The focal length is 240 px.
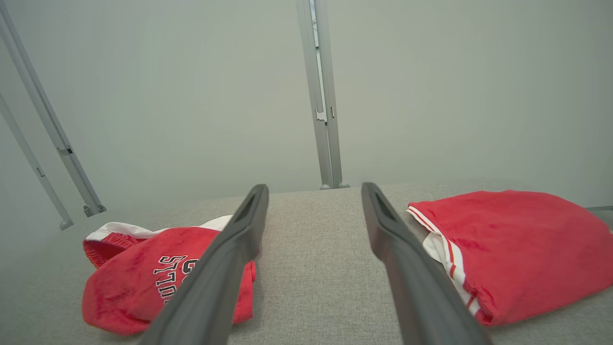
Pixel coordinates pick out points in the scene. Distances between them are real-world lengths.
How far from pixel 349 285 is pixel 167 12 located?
879mm

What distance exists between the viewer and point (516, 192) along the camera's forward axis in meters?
0.332

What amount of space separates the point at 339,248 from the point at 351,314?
0.096 meters

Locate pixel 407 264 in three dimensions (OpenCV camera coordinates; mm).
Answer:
(29, 26, 65)

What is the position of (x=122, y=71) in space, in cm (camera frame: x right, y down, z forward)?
(-61.8, -34.0, 78.0)

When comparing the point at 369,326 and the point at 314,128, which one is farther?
the point at 314,128

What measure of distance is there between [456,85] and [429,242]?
578mm

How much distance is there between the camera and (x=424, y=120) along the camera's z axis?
72.5 centimetres

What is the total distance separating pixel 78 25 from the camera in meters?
0.737

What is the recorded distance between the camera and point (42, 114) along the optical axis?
2.802ft

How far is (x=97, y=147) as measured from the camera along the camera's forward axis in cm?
90.9

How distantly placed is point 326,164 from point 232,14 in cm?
53.9

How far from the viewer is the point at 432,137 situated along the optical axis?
74.1 centimetres

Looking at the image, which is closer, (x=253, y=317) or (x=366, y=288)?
(x=253, y=317)

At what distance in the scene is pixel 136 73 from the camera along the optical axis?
77.7 cm

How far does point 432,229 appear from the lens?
1.005ft

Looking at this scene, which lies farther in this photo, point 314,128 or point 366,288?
point 314,128

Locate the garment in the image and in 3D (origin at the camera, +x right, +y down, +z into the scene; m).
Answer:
(512, 244), at (0.228, 0.081, 0.250)
